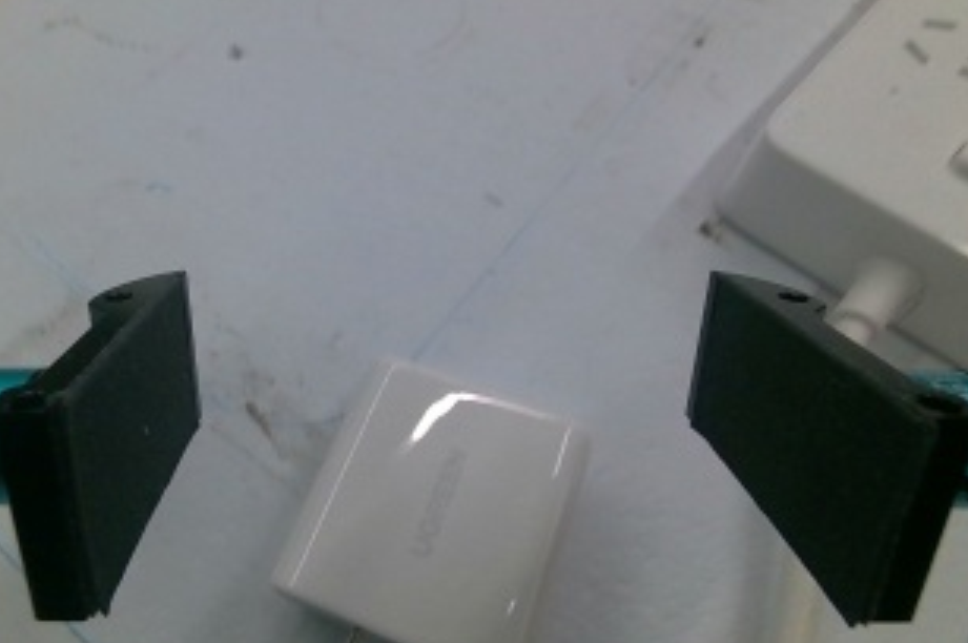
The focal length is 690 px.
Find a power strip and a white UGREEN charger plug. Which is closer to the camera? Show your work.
Power strip: pixel (897, 171), depth ≈ 15.3 cm
White UGREEN charger plug: pixel (433, 515), depth ≈ 12.2 cm
Depths: 12.2 < 15.3
Closer: white UGREEN charger plug
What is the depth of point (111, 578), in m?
0.078
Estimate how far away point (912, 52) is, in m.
0.172
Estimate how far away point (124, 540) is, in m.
0.082
